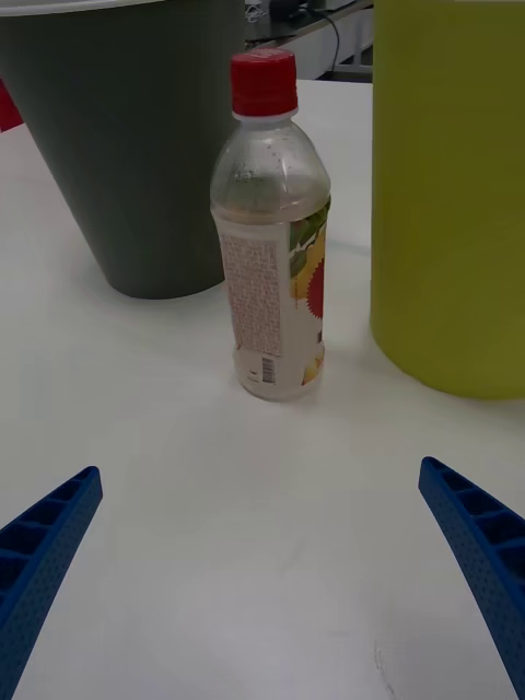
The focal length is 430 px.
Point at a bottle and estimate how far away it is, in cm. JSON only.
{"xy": [270, 200], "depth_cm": 21.2}
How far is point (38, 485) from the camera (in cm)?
27.5
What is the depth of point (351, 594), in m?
0.218
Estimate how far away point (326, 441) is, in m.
0.288
